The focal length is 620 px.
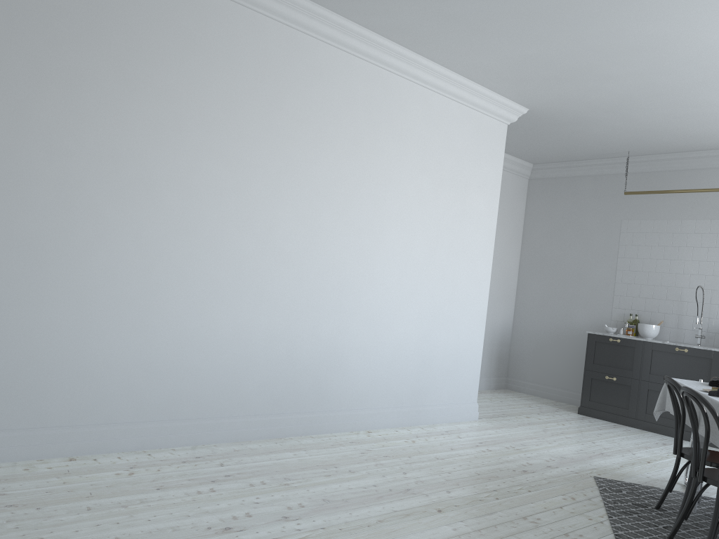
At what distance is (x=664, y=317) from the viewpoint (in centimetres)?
768

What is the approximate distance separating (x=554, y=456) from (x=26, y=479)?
4013 mm

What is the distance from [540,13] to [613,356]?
14.9 ft

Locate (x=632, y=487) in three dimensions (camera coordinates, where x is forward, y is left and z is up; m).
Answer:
(4.62, -2.02, -1.62)

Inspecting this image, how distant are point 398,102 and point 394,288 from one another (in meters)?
1.68

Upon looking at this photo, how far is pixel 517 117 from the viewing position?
664 cm

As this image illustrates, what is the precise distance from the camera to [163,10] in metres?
4.09

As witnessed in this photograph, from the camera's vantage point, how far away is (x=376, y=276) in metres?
5.50

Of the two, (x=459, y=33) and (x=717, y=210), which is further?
(x=717, y=210)

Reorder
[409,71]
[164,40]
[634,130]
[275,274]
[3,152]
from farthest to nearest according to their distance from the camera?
1. [634,130]
2. [409,71]
3. [275,274]
4. [164,40]
5. [3,152]

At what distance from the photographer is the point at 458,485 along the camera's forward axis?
4183 mm

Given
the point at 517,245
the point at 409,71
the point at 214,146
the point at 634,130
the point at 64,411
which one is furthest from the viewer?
the point at 517,245

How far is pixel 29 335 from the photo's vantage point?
367 cm

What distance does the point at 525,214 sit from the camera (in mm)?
9334

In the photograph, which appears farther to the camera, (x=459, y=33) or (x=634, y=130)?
(x=634, y=130)

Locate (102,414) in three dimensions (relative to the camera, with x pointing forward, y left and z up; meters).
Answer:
(3.97, 1.64, -0.93)

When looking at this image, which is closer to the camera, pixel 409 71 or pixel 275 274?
pixel 275 274

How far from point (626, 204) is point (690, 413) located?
524 centimetres

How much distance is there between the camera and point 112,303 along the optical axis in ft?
13.1

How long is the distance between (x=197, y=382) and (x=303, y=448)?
0.94 meters

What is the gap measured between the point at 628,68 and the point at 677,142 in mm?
2418

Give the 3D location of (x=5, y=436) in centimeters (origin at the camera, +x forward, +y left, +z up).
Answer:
(360, 205, -96)

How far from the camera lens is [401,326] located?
5.75 meters
